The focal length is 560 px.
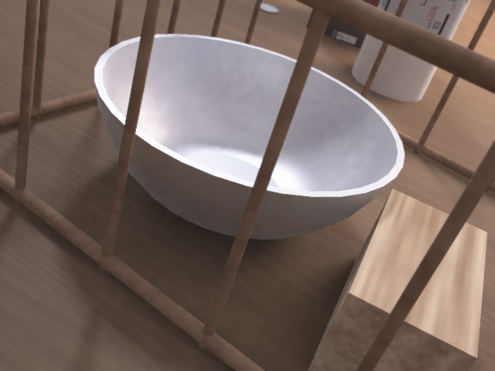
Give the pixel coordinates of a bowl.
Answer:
(232, 131)

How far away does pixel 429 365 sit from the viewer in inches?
6.69

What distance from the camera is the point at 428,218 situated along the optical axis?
0.722 ft

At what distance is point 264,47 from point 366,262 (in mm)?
294

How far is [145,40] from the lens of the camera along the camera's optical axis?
15.6 centimetres

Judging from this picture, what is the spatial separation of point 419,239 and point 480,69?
0.348 feet

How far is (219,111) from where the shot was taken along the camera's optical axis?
294 mm

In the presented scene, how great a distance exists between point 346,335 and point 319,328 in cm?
3.3

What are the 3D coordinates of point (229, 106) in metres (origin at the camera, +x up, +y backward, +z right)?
(0.042, -0.296, -0.010)

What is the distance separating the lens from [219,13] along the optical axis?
0.354m

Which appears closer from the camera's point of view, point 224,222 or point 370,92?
point 224,222

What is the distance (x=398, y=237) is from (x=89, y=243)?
0.111 m

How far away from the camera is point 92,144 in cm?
26.7

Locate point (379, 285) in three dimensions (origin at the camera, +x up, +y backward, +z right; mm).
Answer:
(-31, -177, 41)

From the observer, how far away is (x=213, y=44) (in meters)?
0.287

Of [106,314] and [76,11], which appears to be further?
[76,11]

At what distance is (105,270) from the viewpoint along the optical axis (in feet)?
0.666

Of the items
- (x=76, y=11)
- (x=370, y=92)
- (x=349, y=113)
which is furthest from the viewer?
(x=370, y=92)
